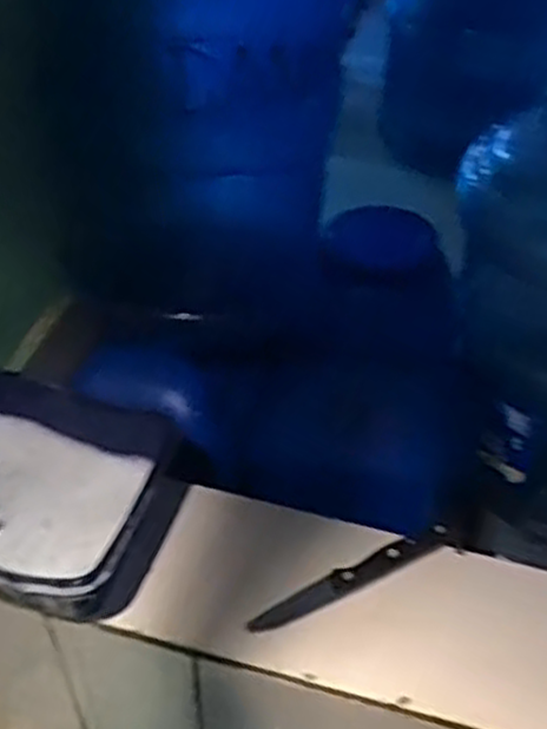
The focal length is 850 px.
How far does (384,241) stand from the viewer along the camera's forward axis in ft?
2.95

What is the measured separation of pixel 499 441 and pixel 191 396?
29.3 centimetres

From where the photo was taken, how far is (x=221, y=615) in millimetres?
619

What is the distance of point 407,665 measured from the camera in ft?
1.97

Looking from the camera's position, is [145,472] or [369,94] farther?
[369,94]

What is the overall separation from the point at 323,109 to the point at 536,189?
198 millimetres

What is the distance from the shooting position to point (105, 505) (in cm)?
65.0

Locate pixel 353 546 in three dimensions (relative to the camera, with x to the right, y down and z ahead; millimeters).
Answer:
(61, 139, 658)

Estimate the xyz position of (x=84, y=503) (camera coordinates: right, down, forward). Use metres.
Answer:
(-0.145, 0.106, 0.649)

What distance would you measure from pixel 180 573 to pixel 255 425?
200 millimetres

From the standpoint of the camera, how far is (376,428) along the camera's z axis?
809 millimetres

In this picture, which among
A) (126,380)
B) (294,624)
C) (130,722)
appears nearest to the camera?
(294,624)

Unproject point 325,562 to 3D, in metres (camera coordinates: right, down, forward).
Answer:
(0.039, 0.148, 0.649)

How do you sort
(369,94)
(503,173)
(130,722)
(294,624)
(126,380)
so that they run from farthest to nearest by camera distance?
(369,94)
(130,722)
(126,380)
(503,173)
(294,624)

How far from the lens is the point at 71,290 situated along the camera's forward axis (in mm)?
784

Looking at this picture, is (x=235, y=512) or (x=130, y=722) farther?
(x=130, y=722)

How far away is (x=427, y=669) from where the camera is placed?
0.60m

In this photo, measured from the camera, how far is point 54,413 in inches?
26.93

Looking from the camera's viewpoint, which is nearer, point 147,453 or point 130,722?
point 147,453

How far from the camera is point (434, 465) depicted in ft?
2.70

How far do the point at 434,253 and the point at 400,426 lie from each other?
0.683 ft

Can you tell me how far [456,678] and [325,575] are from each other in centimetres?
11.4

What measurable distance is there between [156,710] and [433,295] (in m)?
0.52
